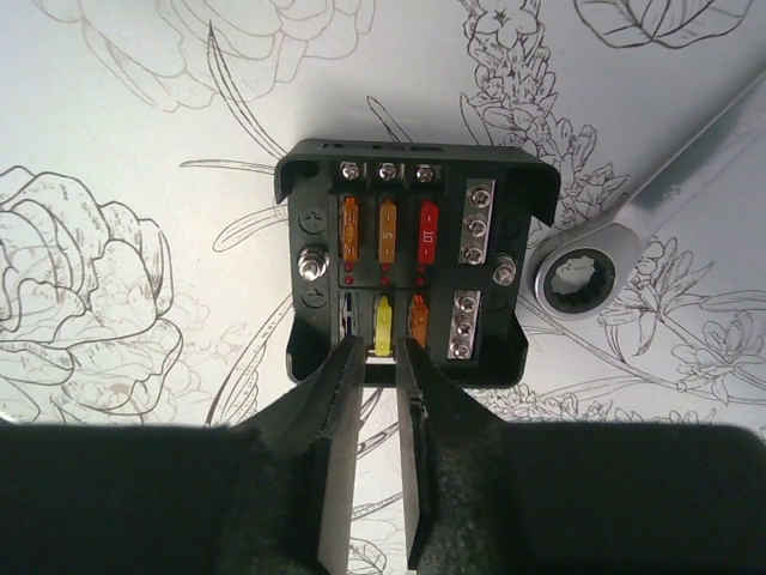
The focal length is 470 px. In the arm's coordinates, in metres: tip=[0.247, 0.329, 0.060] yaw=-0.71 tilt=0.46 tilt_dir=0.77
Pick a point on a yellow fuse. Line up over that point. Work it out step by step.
Yellow fuse: pixel (384, 314)
Spot straight below the gripper: (368, 314)
Error right in the picture ≈ 0.006 m
Error up in the picture ≈ 0.001 m
Picture right, in the arm's axes = (cos(yaw), sin(yaw)) = (cos(-0.71), sin(-0.71)) = (0.758, -0.652)
Picture up, in the arm's axes = (-sin(yaw), cos(yaw)) = (0.652, 0.758)
Move = error right × picture right + error up × picture up = 0.006 × (0.758, -0.652) + 0.001 × (0.652, 0.758) = (0.005, -0.003) m
New position = tip + move = (0.247, 0.329) + (0.005, -0.003) = (0.252, 0.326) m
Length of the move = √(0.005² + (-0.003)²) = 0.006 m
Lined up to begin with (within 0.02 m)? 0.006 < 0.02, so yes
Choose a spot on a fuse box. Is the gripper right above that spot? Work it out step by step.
Fuse box: pixel (408, 232)
Spot straight below the gripper: (368, 314)
Error right in the picture ≈ 0.014 m
Error up in the picture ≈ 0.030 m
Picture right, in the arm's axes = (cos(yaw), sin(yaw)) = (cos(-0.71), sin(-0.71)) = (0.758, -0.652)
Picture up, in the arm's axes = (-sin(yaw), cos(yaw)) = (0.652, 0.758)
Move = error right × picture right + error up × picture up = 0.014 × (0.758, -0.652) + 0.030 × (0.652, 0.758) = (0.030, 0.014) m
New position = tip + move = (0.247, 0.329) + (0.030, 0.014) = (0.277, 0.343) m
Length of the move = √(0.030² + 0.014²) = 0.033 m
Lined up (within 0.02 m)? 0.033 ≥ 0.02, so no
